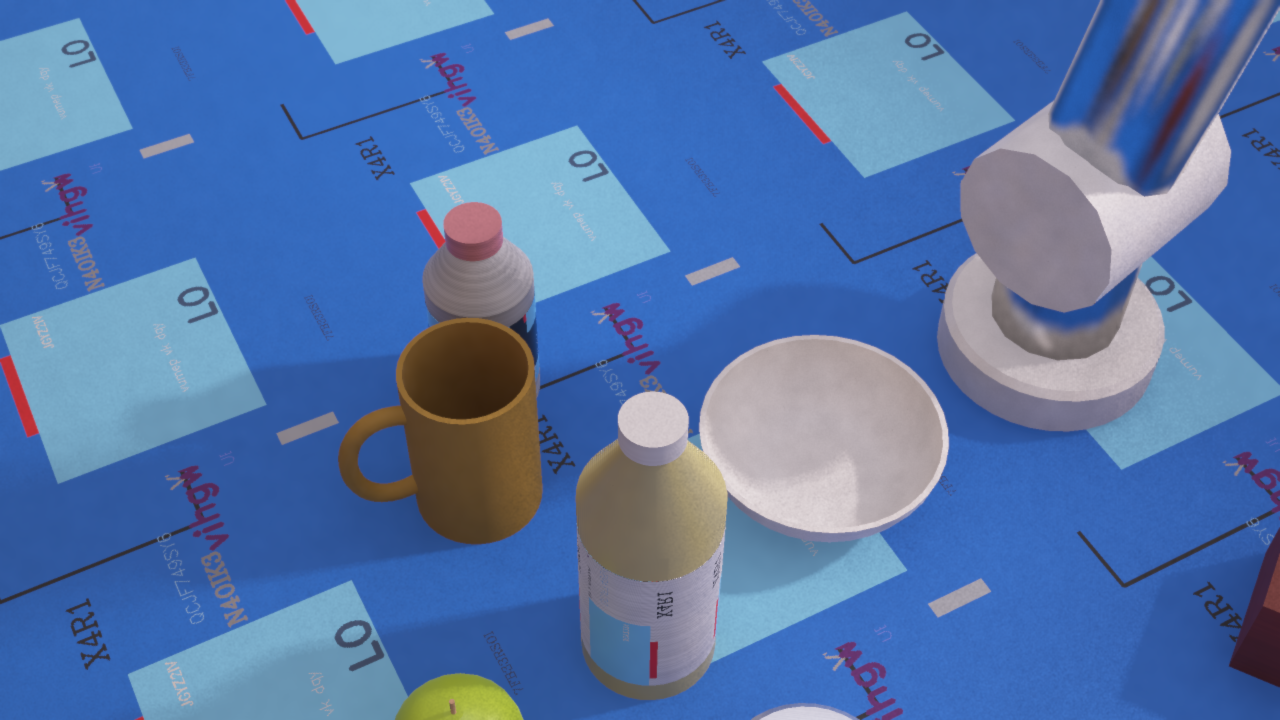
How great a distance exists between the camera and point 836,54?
112.9 centimetres

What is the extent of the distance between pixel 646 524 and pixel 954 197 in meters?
0.42

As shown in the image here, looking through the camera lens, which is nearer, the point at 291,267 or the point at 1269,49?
the point at 291,267

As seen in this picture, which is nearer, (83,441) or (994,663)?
(994,663)

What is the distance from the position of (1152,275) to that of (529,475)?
0.41 metres

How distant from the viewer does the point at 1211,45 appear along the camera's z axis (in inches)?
28.33

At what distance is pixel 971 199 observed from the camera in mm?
853

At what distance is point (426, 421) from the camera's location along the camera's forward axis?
79.3 centimetres

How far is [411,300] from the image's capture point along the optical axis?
0.98 meters

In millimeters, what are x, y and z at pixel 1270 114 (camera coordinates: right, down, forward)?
(422, -164, 1092)

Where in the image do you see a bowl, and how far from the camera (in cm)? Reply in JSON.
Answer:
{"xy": [824, 437], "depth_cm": 91.0}

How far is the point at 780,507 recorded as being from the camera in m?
0.88

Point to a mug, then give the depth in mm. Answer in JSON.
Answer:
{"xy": [460, 457], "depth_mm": 808}

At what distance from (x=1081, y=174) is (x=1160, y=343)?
16.9 cm

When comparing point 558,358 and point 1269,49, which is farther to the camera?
point 1269,49

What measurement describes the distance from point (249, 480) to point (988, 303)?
0.43 metres

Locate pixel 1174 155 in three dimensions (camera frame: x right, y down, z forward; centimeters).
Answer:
(25.7, -9.8, 78.4)

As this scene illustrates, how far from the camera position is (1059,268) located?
830 mm

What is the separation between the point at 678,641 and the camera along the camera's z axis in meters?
0.77
